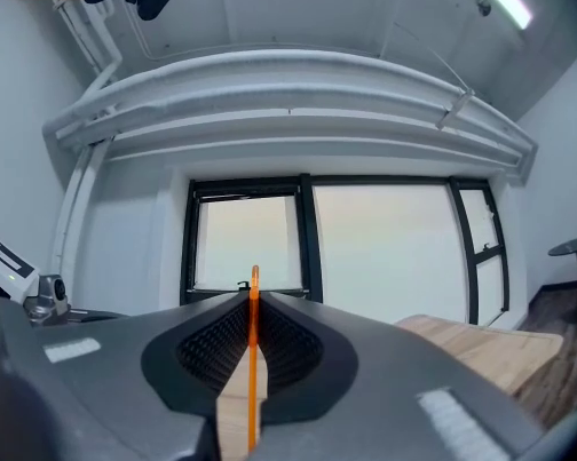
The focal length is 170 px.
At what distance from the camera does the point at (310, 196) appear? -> 123.3 cm or so.
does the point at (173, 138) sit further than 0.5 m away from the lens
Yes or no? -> yes
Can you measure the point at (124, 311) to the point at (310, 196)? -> Straight line: 143.2 cm.
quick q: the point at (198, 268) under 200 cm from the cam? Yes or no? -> yes
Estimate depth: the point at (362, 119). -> 103.1 cm.
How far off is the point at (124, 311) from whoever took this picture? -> The camera is 71.2 cm from the point at (124, 311).
